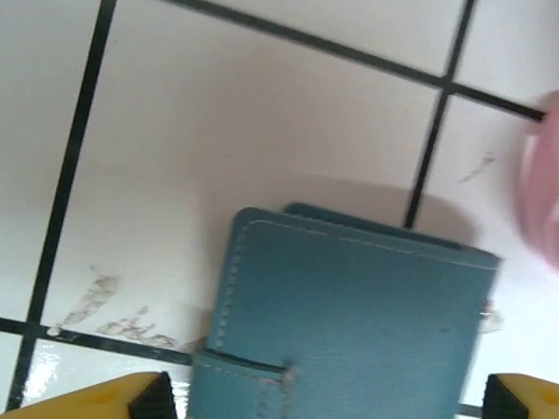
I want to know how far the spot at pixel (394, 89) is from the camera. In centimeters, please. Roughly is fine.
15 centimeters
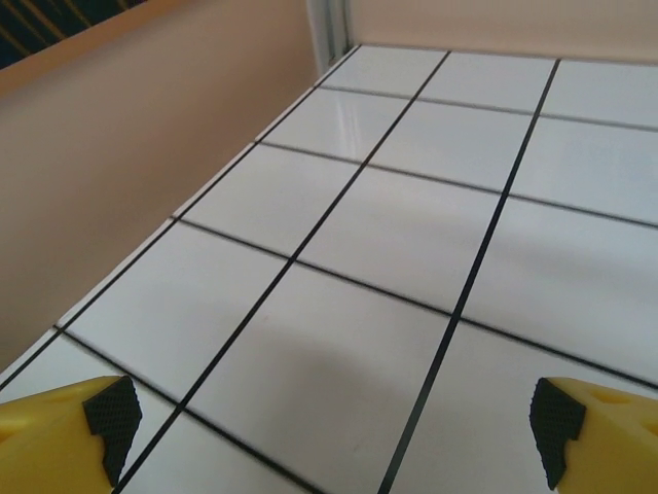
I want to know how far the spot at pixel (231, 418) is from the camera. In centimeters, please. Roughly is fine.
19 centimeters
